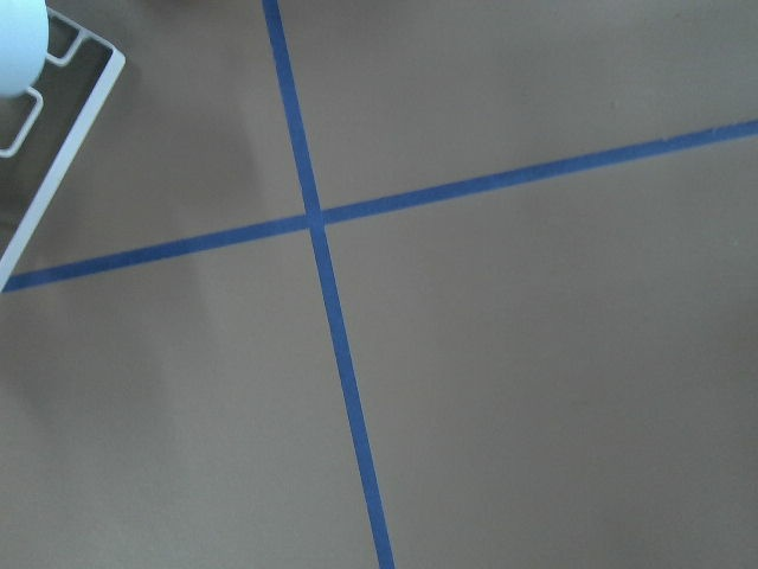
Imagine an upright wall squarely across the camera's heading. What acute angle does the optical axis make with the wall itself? 1 deg
